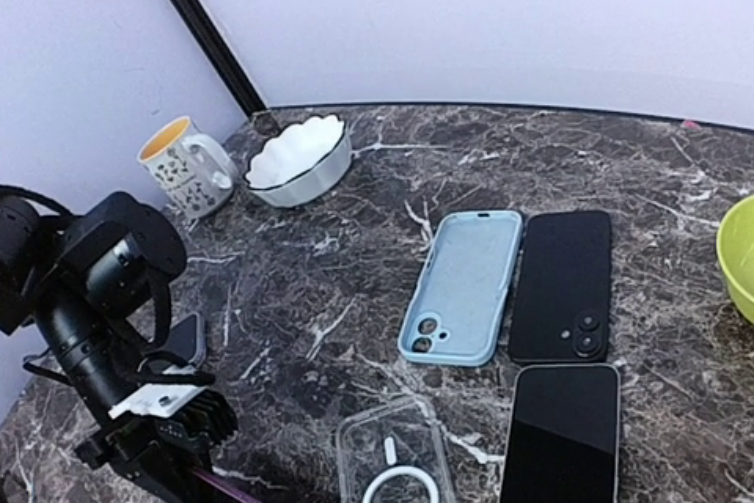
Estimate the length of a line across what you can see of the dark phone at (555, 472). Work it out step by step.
Actual span ≈ 6.9 cm
Edge pixels: (504, 469), (616, 477)
Span in the image = √((616 − 504)² + (477 − 469)²) = 112 px
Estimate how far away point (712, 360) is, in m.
0.327
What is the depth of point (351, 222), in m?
0.544
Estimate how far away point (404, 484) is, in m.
0.352
